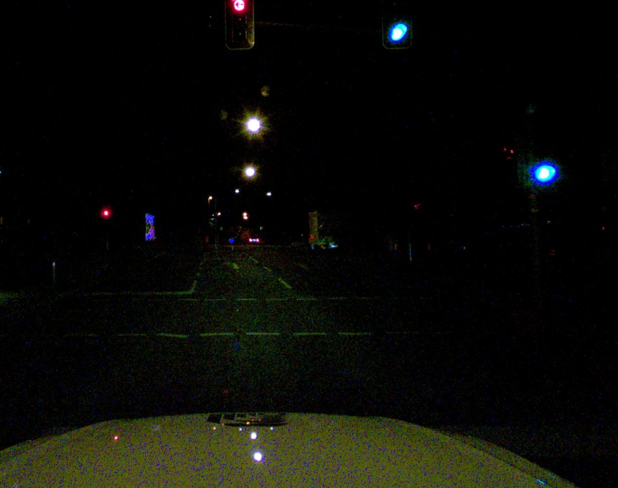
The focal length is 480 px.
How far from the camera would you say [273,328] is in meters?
7.81

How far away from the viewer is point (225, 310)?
950 cm

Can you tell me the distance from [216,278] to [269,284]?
243 cm

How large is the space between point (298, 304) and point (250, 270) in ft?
31.6

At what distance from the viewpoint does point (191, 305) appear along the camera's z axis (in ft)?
33.4

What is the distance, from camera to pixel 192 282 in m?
15.1

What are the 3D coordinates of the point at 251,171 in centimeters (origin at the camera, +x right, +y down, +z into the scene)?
(-592, -727, 4871)

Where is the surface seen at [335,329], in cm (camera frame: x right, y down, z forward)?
(38, 132, 775)

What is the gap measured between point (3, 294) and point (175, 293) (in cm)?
417

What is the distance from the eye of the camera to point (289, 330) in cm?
765

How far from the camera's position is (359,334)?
750 centimetres

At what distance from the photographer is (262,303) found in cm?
1062

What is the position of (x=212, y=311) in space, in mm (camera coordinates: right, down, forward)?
(-1929, 1318, 9476)

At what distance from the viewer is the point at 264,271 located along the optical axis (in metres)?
19.6

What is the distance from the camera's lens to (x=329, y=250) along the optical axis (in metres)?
32.2
